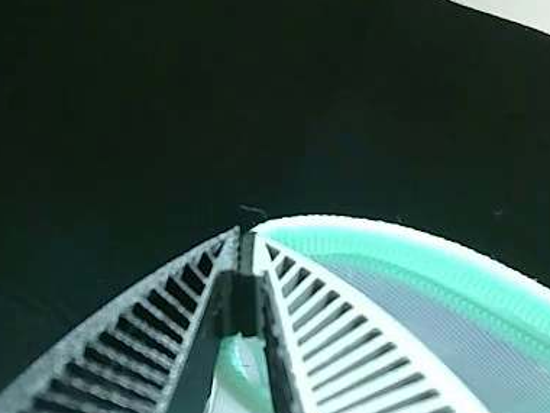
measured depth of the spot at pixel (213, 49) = 42.7 centimetres.
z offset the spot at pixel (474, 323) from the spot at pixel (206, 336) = 5.5 centimetres.
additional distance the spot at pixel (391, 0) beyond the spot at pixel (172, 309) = 32.9 centimetres.
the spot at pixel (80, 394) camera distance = 9.1 centimetres.
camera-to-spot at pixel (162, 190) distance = 37.8 centimetres.
